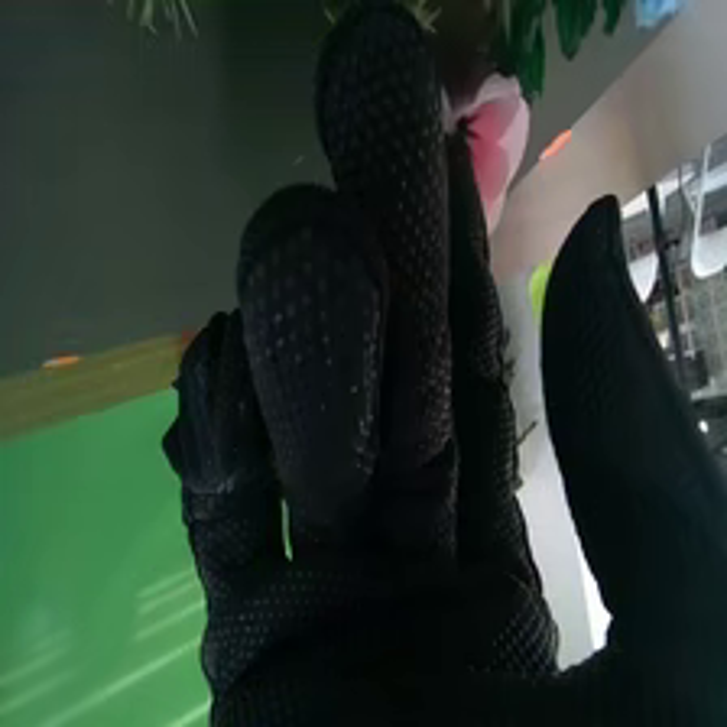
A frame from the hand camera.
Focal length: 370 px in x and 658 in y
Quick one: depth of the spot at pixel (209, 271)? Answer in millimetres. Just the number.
229
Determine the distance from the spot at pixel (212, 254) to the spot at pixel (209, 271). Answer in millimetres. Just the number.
14
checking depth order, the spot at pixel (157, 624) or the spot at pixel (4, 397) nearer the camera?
spot at pixel (4, 397)
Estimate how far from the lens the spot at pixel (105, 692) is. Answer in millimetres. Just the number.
1004
